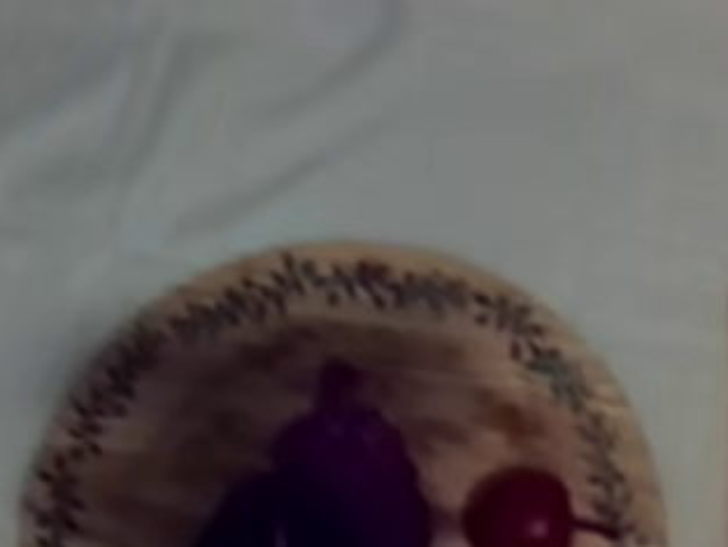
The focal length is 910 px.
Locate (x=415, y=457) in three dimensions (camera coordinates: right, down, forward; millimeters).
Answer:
(24, 87, 422)

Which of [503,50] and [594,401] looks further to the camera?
[503,50]

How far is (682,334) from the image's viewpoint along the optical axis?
43.7 centimetres

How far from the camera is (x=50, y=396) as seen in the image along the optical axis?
0.437 metres

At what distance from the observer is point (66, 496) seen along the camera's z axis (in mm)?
414

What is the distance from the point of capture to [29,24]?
1.666ft

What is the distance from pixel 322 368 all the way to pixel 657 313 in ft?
0.559

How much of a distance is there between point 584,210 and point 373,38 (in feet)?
0.492

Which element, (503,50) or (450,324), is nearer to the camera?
(450,324)

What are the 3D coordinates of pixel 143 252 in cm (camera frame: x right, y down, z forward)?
(-11.4, -1.1, 45.9)

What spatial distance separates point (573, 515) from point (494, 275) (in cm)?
12.2

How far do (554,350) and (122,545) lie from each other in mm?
227

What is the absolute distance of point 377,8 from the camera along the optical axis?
0.498m

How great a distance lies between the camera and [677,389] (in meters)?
0.429

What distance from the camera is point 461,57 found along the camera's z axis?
48.6cm

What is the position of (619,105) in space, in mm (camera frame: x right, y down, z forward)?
(139, -91, 474)

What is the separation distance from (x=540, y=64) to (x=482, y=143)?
60 mm

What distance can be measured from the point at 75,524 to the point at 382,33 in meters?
0.307

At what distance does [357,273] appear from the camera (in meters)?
0.443

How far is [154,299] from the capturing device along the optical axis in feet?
1.479

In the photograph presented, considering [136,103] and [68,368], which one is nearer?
[68,368]
